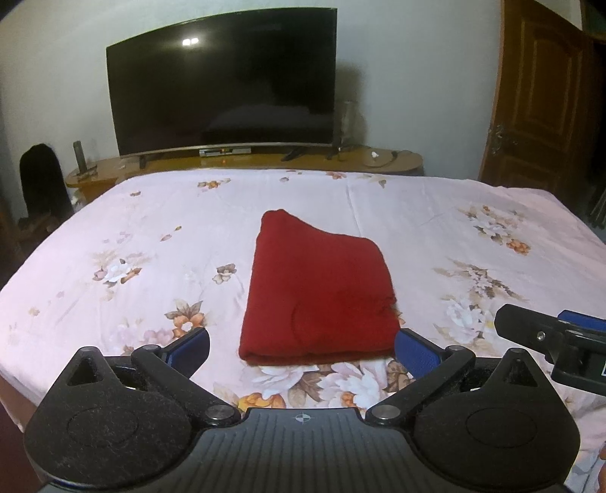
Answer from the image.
The depth gap between point (500, 91) and the farther point (502, 182) is 317 mm.
Straight-line distance, point (502, 182) to point (500, 91): 575 mm.
Point (283, 310) lies at a distance from point (249, 239) of about 254 mm.
